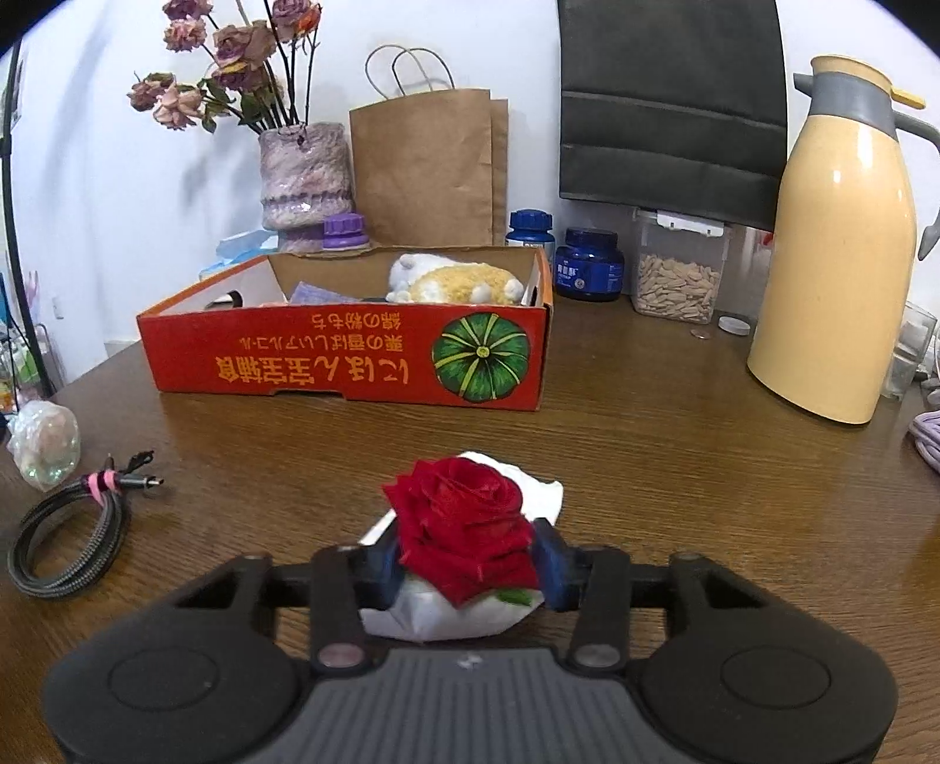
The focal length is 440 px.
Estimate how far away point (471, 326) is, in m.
0.248
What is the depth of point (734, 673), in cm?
4.6
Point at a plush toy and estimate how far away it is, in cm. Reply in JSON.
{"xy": [453, 280], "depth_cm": 27.7}
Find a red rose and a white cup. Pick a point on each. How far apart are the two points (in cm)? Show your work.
Red rose: pixel (465, 523), depth ≈ 11.6 cm
White cup: pixel (447, 617), depth ≈ 11.6 cm
Gap across the image ≈ 2.9 cm
Depth gap = 11.6 − 11.6 = 0.0 cm
Distance = √(gap across the image² + depth gap²) = √(2.9² + 0.0²) = 2.9 cm
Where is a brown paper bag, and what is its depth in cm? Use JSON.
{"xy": [429, 165], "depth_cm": 46.3}
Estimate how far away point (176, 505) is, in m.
0.196
